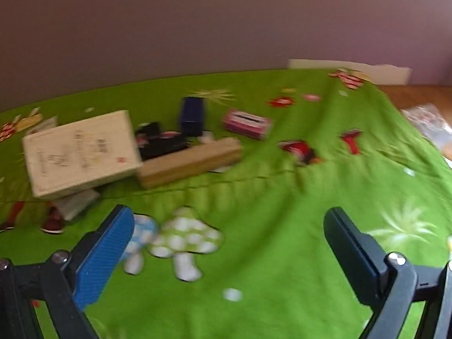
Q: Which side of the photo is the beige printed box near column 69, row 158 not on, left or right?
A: Right
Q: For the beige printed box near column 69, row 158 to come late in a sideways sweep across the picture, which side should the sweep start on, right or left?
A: Right
